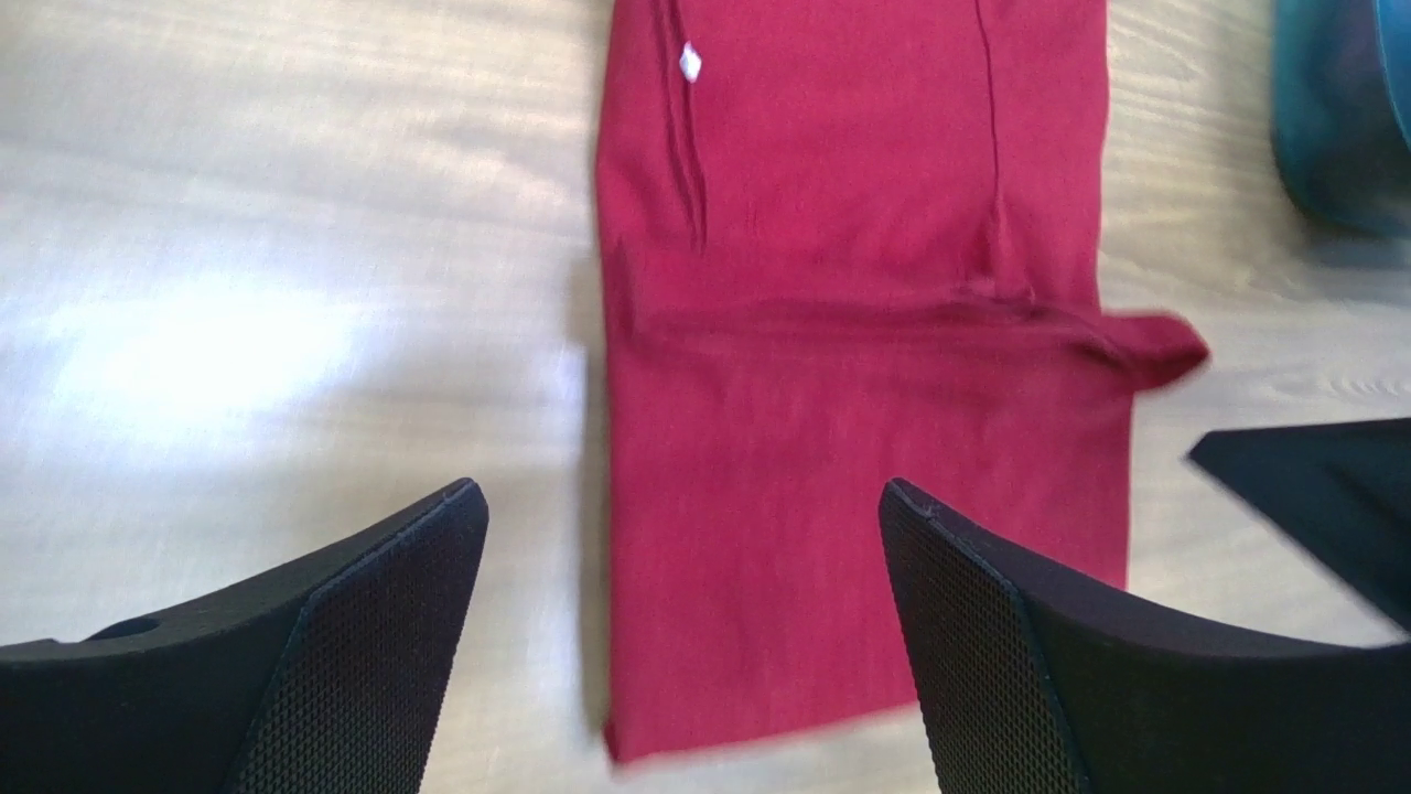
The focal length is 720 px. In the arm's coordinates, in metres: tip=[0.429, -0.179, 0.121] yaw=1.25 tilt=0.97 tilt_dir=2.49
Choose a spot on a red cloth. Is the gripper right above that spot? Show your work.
Red cloth: pixel (864, 338)
Going straight down, the gripper lands at: (564, 471)
Error right in the image ≈ 0.113 m
Error up in the image ≈ 0.049 m
Image right, in the arm's axes = (cos(yaw), sin(yaw)) = (cos(1.25), sin(1.25)) = (0.315, 0.949)
Image up, in the arm's axes = (-sin(yaw), cos(yaw)) = (-0.949, 0.315)
Move = error right × image right + error up × image up = 0.113 × (0.315, 0.949) + 0.049 × (-0.949, 0.315) = (-0.011, 0.123) m
Target = tip + move = (0.429, -0.179) + (-0.011, 0.123) = (0.418, -0.056) m
Distance to move = √((-0.011)² + 0.123²) = 0.123 m
Lined up (within 0.02 m)? 0.123 ≥ 0.02, so no
